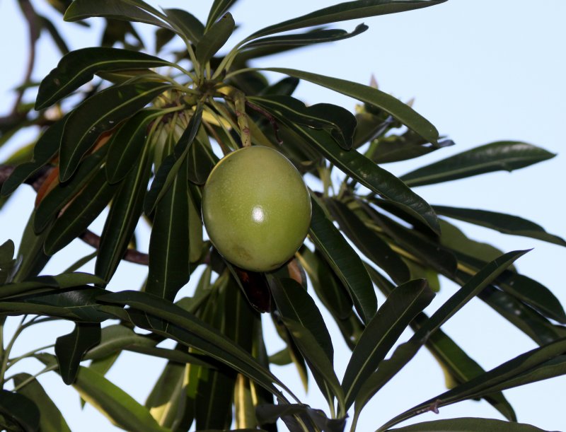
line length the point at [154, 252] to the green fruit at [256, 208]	5 in.
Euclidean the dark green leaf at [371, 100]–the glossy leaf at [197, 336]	9 in.
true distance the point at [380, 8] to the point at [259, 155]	6 in.
